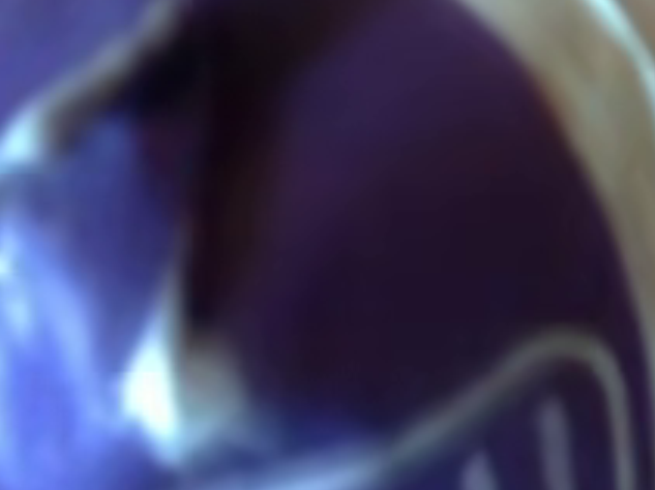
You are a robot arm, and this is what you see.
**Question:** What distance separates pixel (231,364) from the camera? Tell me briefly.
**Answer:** It's about 48 millimetres away.

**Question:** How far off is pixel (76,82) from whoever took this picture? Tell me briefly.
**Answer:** Close to 50 millimetres.

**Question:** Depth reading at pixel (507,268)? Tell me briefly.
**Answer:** Approximately 50 millimetres.

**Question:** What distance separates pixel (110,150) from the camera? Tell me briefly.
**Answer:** That's 49 millimetres.

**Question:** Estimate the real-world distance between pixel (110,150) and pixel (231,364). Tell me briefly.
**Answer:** Roughly 12 millimetres in a straight line.

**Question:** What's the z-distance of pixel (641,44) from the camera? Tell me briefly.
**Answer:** Its depth is about 53 millimetres.

